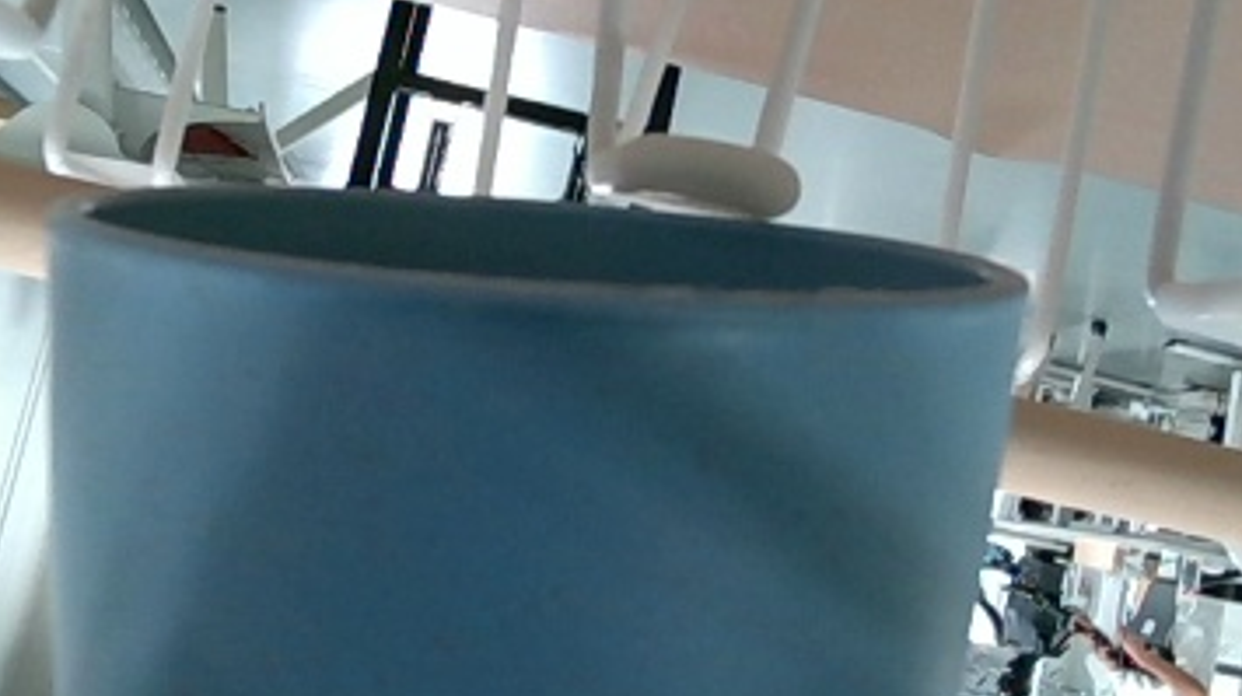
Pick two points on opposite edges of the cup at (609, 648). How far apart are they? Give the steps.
True size ≈ 6.6 cm
Endpoints: (57, 648), (960, 648)
Apparent size = 960 - 57 = 903 px
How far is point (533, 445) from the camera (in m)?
0.081
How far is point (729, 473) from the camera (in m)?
0.083
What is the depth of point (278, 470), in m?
0.083
